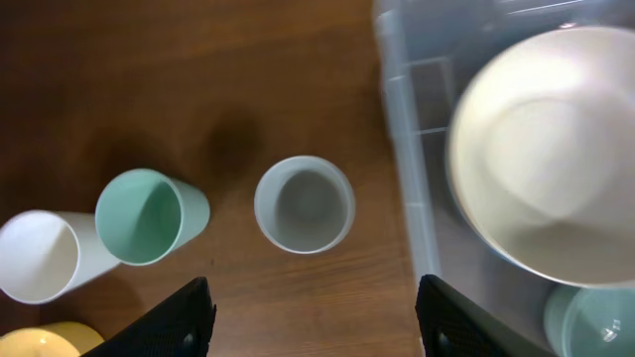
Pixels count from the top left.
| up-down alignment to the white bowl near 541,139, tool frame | down by 0.026 meters |
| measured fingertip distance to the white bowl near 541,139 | 0.302 meters |
